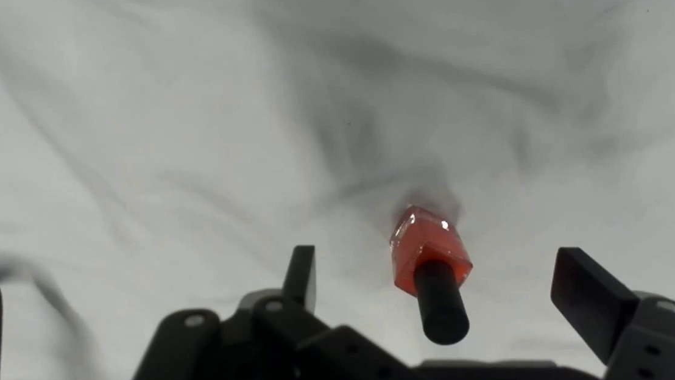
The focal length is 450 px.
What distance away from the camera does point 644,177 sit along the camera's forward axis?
21.9 cm

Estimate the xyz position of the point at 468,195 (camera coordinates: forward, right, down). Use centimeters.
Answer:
(22.7, 6.7, 0.3)

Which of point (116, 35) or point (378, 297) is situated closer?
point (116, 35)

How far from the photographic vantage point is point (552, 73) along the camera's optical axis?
205 mm

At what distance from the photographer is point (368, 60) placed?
8.20 inches

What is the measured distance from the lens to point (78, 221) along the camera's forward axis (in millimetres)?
246

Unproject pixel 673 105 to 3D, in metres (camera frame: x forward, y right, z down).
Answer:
(0.207, 0.158, -0.040)

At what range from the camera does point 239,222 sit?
0.24 metres

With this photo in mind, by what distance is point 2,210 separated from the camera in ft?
0.81

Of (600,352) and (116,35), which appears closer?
(600,352)

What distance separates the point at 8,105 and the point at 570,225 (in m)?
0.29

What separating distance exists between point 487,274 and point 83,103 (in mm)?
225

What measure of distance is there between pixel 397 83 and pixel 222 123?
88mm

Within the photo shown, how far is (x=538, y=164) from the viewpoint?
22.0 cm

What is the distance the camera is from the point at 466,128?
8.49 inches

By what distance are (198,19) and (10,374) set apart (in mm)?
251

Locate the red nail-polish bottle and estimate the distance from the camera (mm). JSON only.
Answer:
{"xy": [428, 240], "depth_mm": 195}

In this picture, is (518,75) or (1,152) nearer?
(518,75)
